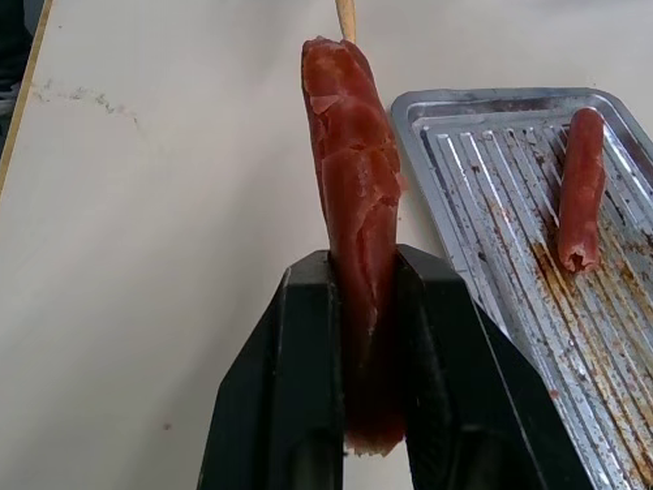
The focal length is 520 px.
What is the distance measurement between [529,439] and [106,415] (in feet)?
0.49

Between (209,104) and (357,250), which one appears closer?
(357,250)

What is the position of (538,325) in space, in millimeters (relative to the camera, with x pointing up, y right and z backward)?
(-33, 87, -209)

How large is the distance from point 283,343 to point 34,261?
0.16 metres

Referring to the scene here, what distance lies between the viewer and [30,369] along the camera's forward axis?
174mm

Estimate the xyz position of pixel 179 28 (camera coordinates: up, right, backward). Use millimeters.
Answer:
(113, -76, -262)

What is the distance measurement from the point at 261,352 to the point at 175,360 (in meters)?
0.12

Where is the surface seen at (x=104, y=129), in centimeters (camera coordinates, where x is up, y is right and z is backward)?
(5.1, -9.8, -22.6)

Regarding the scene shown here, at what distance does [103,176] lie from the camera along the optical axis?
214mm

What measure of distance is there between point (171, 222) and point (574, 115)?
20.6cm

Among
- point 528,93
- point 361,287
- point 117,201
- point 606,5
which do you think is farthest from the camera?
point 606,5

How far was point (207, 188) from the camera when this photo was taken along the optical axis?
0.22 meters

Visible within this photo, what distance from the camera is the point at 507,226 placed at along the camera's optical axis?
0.751ft

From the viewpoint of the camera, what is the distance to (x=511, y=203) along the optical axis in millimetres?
235

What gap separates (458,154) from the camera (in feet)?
0.80

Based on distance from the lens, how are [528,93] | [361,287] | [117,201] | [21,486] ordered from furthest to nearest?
[528,93]
[117,201]
[21,486]
[361,287]

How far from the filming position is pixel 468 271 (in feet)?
0.70

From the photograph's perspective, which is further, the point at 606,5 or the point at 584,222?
the point at 606,5

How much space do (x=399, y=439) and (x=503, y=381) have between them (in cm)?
2.6

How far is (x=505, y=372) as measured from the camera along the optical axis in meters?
0.07

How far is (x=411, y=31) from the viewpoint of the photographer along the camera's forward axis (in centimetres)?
28.6

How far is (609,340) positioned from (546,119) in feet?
0.39

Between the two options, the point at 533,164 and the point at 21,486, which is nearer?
the point at 21,486
